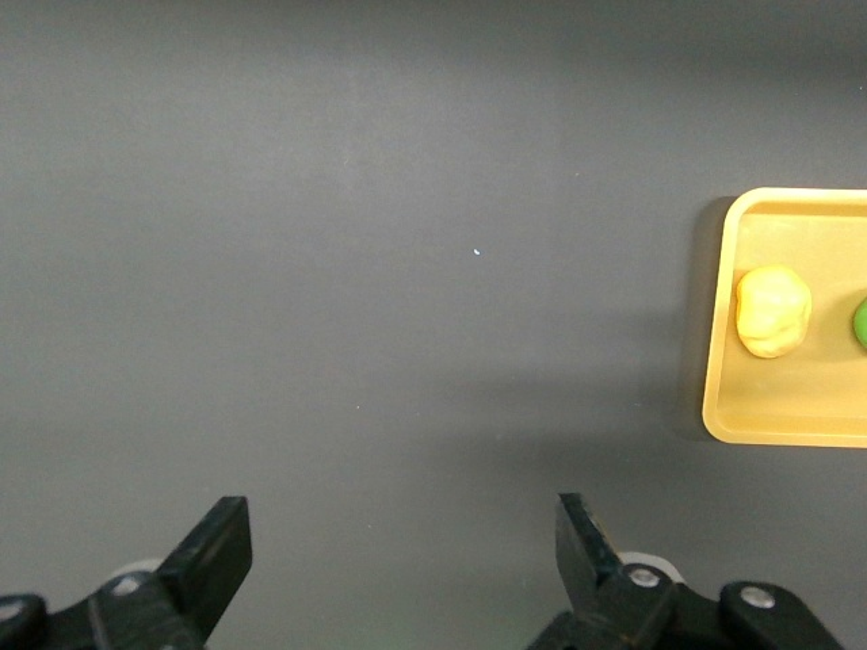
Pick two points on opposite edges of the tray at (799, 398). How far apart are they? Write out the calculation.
Physical size ≈ 25.8 cm
Edges: (785, 188), (785, 443)
Size in the image = 443 - 188 = 255 px
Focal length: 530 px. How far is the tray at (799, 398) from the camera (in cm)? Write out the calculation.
Distance = focal length * physical size / size in the image = 530 * 25.8 / 255 = 53.6 cm
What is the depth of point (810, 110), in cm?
51.7
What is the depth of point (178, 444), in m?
0.593
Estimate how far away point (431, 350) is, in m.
0.567
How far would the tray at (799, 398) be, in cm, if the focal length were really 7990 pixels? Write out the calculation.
Distance = focal length * physical size / size in the image = 7990 * 25.8 / 255 = 808.4 cm
